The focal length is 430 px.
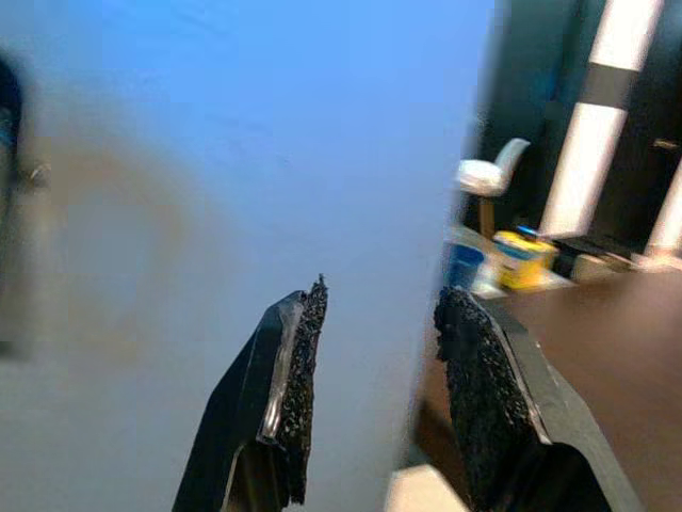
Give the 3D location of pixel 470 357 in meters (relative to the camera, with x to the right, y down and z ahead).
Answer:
(0.027, 0.022, 0.090)

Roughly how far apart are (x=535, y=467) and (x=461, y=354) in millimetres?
30

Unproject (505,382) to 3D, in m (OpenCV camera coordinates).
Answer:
(0.029, 0.023, 0.076)

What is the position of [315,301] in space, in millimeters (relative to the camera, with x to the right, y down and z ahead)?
(-6, 12, 103)

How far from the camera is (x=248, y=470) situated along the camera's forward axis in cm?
6.8

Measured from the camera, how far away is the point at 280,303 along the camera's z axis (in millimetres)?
98

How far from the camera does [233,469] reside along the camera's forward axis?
6.4cm

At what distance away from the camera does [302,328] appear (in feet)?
0.300

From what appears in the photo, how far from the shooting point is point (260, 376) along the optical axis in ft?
0.253

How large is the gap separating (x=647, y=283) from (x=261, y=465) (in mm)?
1122

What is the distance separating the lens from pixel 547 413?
0.069 metres

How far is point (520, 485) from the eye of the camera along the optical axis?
2.84 inches

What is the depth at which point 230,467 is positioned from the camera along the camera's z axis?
0.064 metres

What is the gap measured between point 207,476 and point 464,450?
5.2 cm

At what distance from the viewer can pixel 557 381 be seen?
2.96 inches
